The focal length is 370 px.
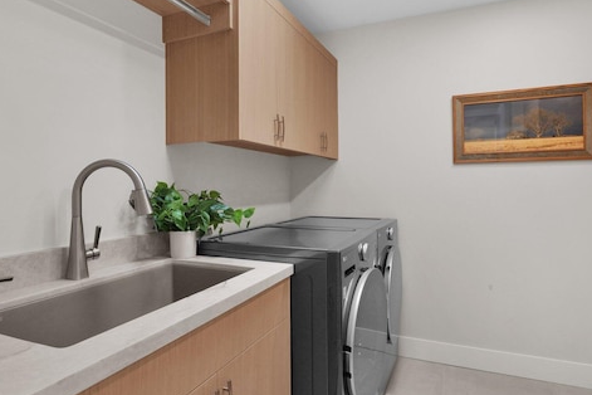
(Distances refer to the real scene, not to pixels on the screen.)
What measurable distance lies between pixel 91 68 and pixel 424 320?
258cm

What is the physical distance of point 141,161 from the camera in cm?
163

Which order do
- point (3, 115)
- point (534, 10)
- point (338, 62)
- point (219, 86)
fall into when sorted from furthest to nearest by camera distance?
point (338, 62)
point (534, 10)
point (219, 86)
point (3, 115)

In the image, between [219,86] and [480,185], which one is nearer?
[219,86]

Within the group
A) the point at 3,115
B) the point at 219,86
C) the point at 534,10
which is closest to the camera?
the point at 3,115

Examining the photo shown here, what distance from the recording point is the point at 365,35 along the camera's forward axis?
2836 mm

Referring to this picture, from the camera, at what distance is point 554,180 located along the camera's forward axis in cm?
243

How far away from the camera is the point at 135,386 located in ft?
2.49

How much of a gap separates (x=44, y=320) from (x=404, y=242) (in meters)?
2.29

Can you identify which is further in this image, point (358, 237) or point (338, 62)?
point (338, 62)

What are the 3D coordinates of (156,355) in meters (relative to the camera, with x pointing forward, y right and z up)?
(0.82, -0.31, -0.34)

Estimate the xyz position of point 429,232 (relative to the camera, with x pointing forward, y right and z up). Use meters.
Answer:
(2.72, 0.96, -0.24)

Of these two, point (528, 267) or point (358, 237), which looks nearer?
point (358, 237)

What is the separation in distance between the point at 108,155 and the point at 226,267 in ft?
2.14

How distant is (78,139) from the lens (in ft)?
4.42

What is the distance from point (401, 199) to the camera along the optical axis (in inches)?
110

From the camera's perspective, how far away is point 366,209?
9.47 ft

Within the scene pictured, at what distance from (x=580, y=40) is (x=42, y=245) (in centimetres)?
308

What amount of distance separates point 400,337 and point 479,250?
85 cm

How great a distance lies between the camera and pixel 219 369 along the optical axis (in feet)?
3.37

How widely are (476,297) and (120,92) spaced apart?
253 cm

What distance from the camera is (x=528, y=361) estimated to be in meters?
2.51

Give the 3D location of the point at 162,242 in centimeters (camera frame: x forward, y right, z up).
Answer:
(174, -63, -21)
